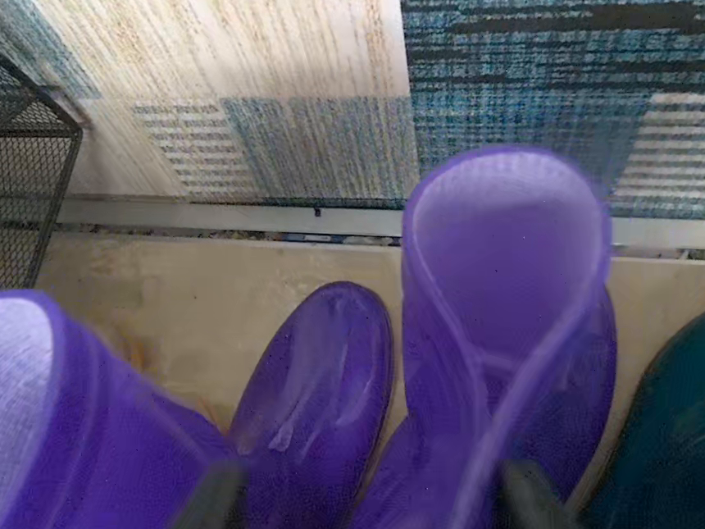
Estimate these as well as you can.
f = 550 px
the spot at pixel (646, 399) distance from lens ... 32.0 cm
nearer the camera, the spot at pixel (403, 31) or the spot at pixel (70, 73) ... the spot at pixel (403, 31)
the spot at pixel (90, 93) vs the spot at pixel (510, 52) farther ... the spot at pixel (90, 93)
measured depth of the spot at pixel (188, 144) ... 41.2 cm
